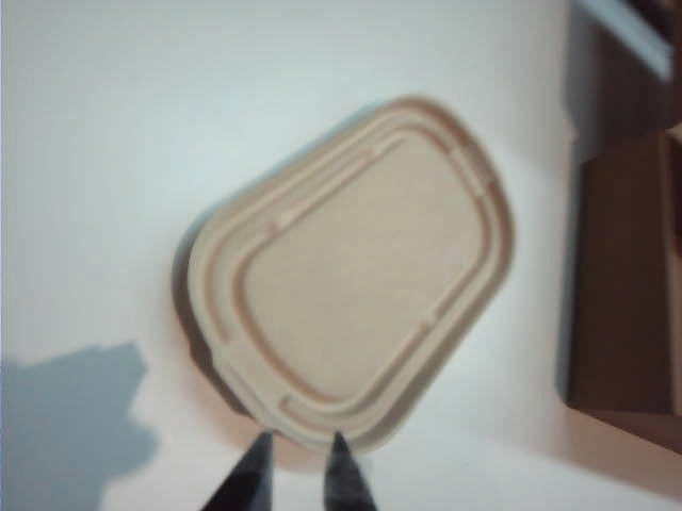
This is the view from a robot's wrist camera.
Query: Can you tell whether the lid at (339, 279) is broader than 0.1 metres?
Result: yes
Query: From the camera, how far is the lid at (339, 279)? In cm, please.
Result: 23.0 centimetres
